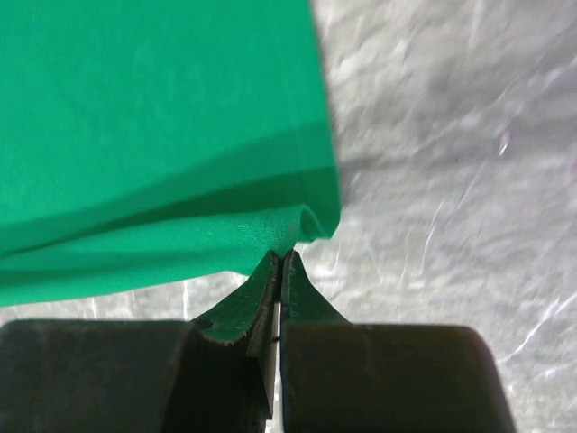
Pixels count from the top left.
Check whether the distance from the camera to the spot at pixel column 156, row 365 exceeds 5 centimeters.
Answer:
No.
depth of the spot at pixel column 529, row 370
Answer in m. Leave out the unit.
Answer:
0.240
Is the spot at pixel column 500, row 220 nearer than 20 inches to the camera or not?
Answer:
Yes.
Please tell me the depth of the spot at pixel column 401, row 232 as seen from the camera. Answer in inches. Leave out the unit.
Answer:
7.9
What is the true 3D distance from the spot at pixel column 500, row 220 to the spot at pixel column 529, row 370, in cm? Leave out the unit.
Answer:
12.7
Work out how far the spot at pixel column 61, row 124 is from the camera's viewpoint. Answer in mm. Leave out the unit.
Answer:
197
